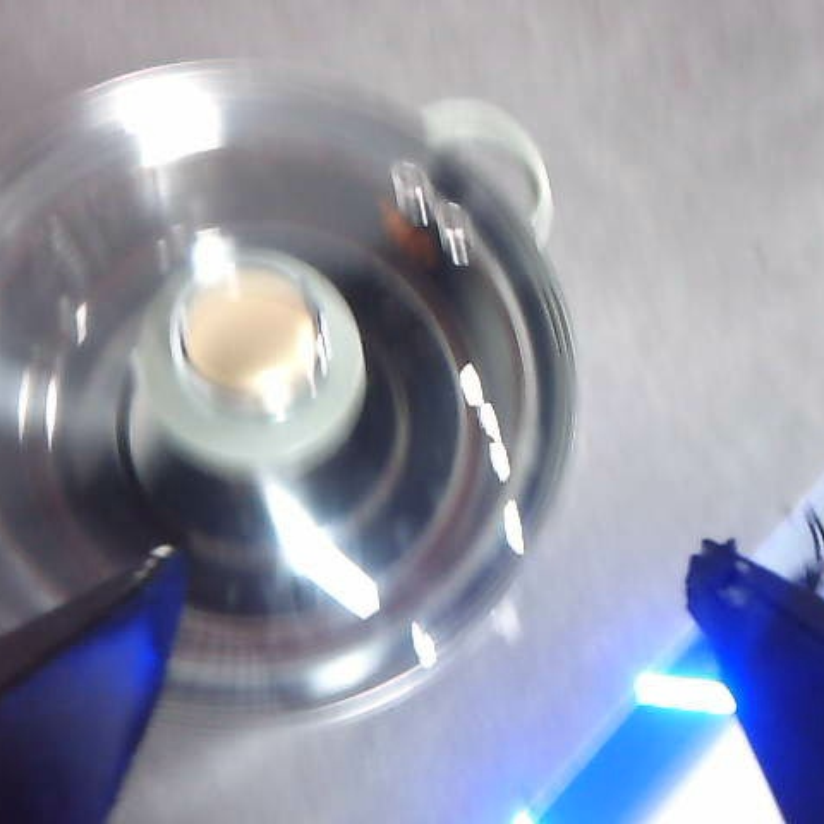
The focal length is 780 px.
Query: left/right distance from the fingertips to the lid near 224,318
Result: 6.5 centimeters to the left
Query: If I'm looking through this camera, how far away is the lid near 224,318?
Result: 23.6 centimeters
